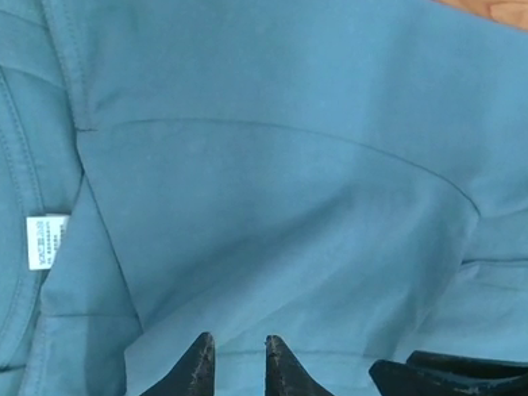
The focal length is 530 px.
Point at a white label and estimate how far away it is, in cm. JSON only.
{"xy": [46, 231], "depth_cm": 24.5}
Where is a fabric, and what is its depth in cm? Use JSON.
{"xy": [331, 161], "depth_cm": 27.9}
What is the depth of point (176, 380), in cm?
10.6
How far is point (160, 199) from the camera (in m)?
0.26
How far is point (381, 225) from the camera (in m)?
0.30
